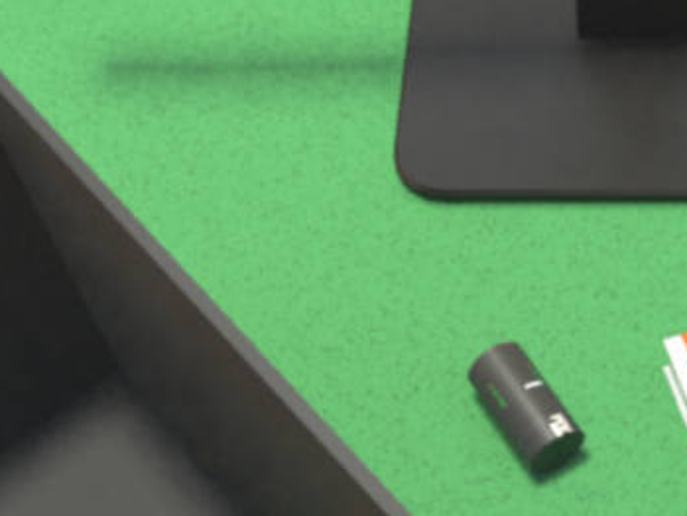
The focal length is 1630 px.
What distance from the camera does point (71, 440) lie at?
692mm

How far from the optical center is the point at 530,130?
739 mm

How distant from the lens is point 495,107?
2.461ft

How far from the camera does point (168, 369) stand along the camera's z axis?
0.584 meters

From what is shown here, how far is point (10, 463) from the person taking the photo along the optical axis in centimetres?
69.0

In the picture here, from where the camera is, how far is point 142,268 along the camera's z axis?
49.3 cm

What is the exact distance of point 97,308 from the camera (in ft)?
2.122

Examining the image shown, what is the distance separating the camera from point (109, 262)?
1.785ft
